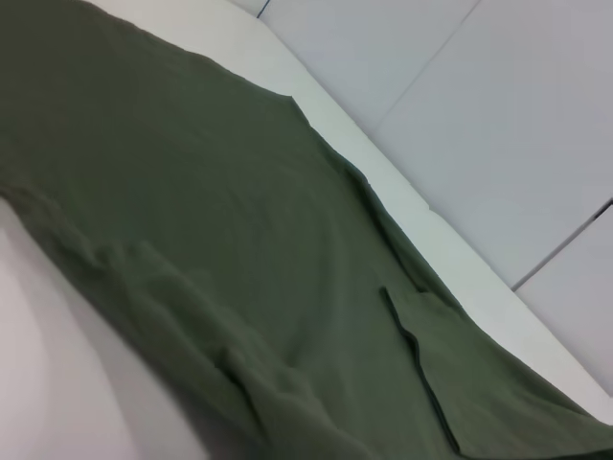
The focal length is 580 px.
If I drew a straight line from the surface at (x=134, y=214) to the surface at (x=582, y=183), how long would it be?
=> 735 millimetres
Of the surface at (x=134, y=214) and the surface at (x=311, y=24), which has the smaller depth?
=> The surface at (x=134, y=214)
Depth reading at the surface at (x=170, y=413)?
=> 281 millimetres
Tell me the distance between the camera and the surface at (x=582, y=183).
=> 887 millimetres
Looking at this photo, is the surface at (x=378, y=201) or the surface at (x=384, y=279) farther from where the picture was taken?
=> The surface at (x=378, y=201)
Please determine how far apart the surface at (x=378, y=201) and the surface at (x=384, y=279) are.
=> 164 millimetres
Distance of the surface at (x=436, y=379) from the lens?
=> 481 millimetres
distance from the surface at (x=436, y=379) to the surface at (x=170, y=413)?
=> 267 millimetres
